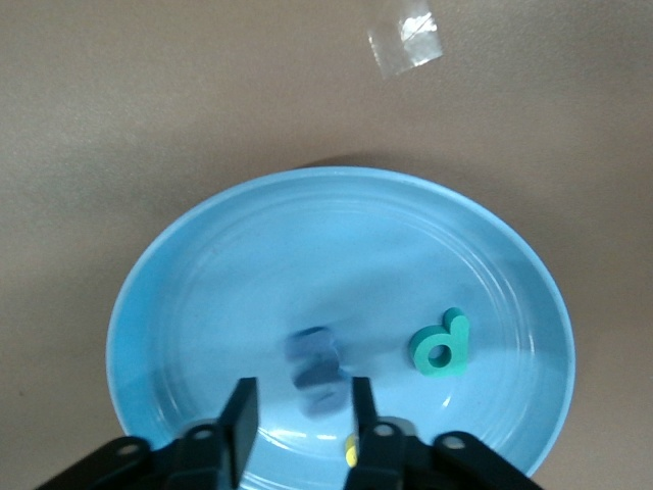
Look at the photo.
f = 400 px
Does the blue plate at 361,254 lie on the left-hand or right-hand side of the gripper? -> Right, I think.
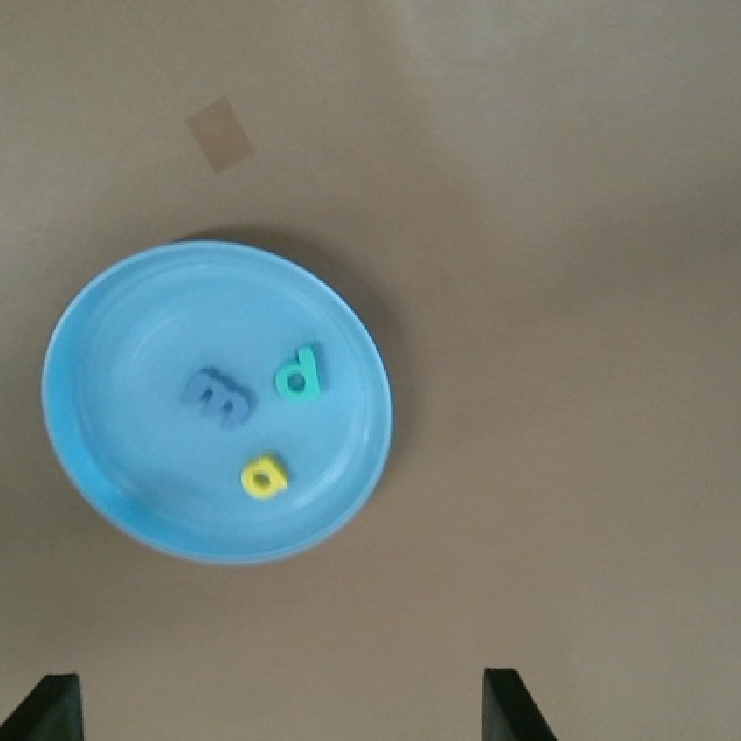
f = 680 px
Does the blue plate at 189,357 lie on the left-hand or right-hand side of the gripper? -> Left, I think.
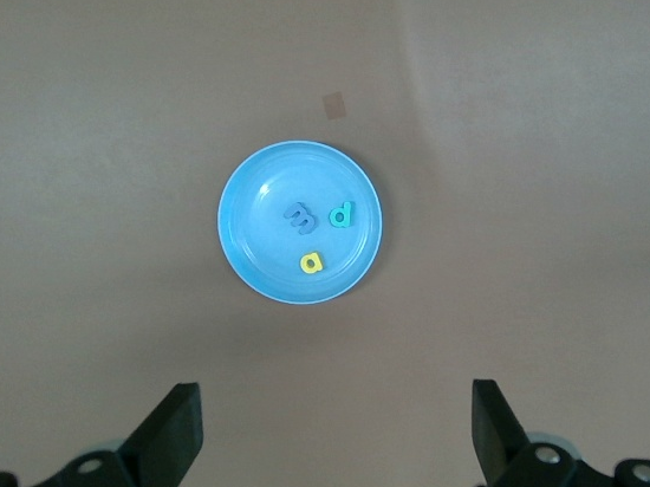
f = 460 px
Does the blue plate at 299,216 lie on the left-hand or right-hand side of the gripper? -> Left, I think.
